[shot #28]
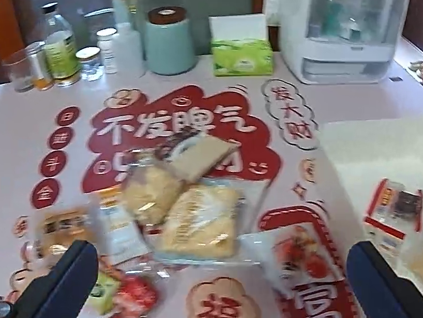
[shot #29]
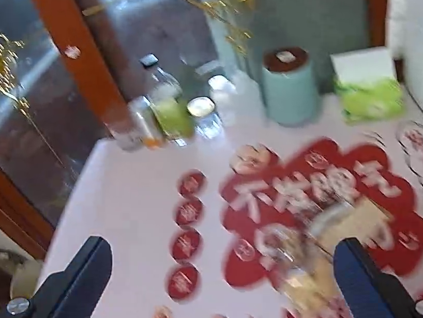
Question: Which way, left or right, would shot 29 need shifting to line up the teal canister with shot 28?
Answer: left

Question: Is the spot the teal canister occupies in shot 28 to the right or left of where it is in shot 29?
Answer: left

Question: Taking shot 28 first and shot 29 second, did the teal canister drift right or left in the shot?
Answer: right

